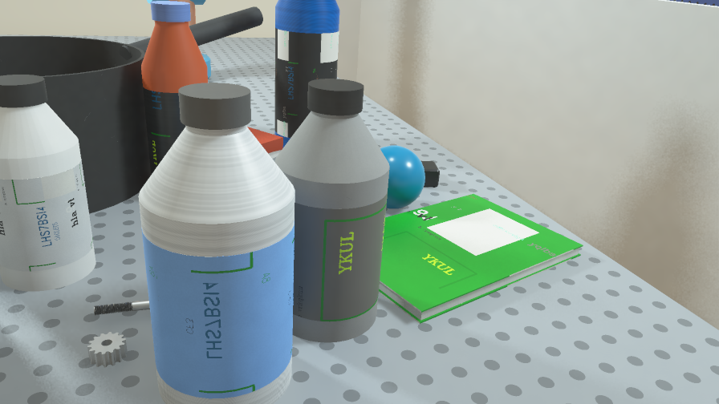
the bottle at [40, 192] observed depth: 0.341 m
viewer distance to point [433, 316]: 0.364 m
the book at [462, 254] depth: 0.424 m
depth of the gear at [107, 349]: 0.303 m
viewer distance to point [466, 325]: 0.358 m
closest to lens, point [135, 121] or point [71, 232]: Point [71, 232]
